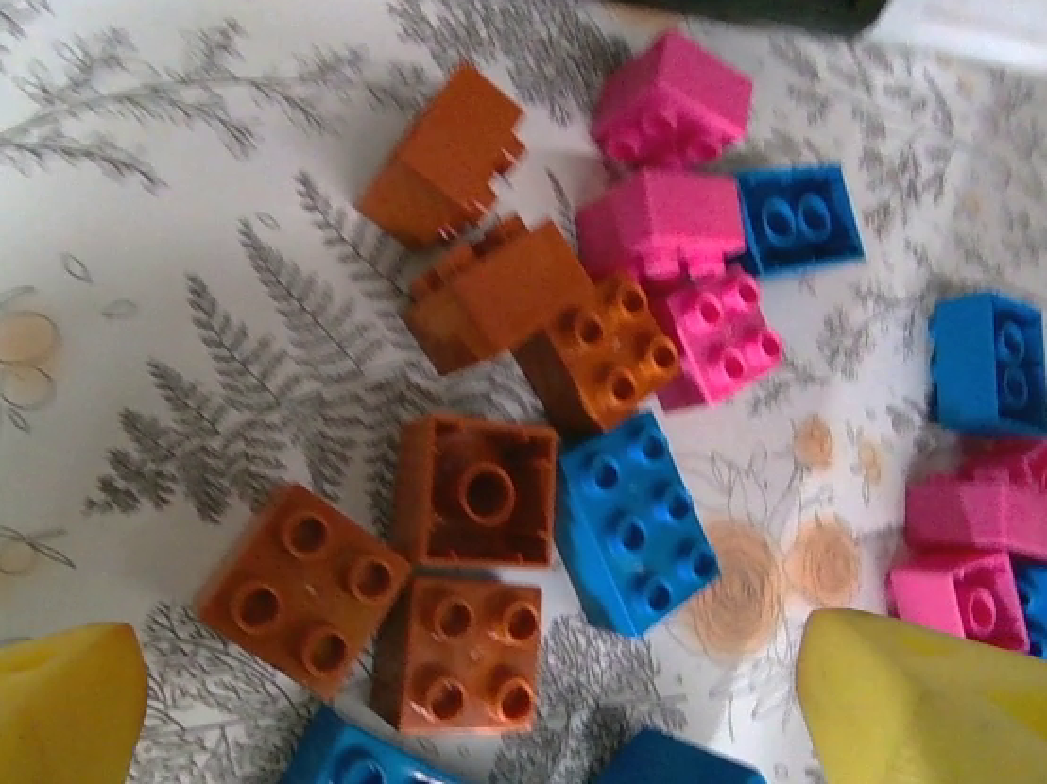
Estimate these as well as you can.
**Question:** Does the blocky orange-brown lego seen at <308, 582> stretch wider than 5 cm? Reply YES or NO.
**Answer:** NO

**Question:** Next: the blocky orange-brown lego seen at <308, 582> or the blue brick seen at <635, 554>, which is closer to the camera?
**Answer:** The blocky orange-brown lego

